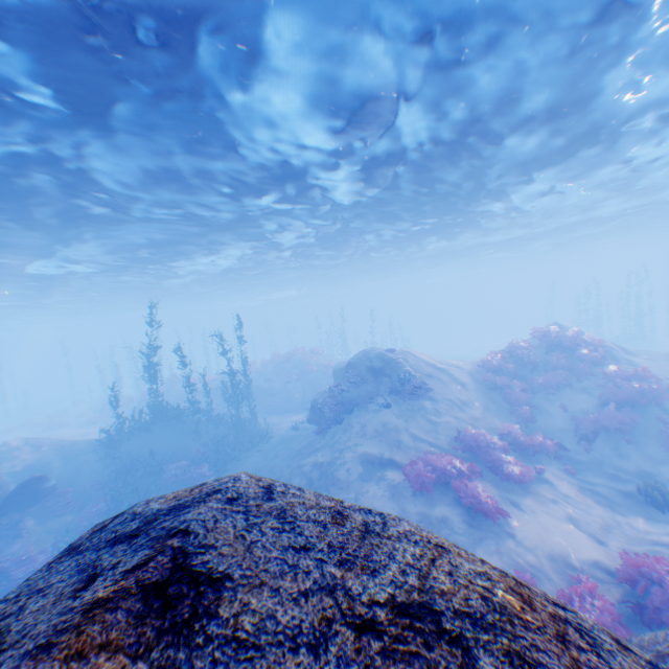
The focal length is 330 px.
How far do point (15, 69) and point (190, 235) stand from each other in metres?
13.0

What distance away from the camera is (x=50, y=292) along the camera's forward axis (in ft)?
103

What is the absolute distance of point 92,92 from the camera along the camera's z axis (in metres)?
8.20

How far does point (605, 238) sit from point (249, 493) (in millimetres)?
56579

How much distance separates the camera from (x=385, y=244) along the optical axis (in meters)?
29.5

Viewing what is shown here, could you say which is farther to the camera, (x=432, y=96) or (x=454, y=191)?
(x=454, y=191)

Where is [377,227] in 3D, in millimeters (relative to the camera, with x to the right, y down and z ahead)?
(3080, -7607, 23750)

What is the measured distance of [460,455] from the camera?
12.8m

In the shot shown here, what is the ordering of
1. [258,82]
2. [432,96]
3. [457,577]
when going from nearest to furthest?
[457,577], [258,82], [432,96]

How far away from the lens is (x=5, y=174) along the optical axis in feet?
36.7

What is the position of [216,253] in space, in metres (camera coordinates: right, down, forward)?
(-8.84, -6.09, 25.14)

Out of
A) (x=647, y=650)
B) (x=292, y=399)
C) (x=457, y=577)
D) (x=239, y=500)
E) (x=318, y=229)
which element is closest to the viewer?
(x=457, y=577)

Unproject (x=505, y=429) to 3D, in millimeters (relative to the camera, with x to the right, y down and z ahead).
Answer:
(7021, 3886, 13742)

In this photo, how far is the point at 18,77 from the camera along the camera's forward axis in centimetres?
751

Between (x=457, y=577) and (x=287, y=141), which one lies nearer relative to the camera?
(x=457, y=577)

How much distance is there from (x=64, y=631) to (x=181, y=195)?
16.1 meters

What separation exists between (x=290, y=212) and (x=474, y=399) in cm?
1358

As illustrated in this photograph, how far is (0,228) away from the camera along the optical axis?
15492 mm

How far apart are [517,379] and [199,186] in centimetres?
1777

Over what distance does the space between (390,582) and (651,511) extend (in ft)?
46.3

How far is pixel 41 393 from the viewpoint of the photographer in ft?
225

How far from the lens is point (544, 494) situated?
11125 mm

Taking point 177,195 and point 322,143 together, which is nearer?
point 322,143
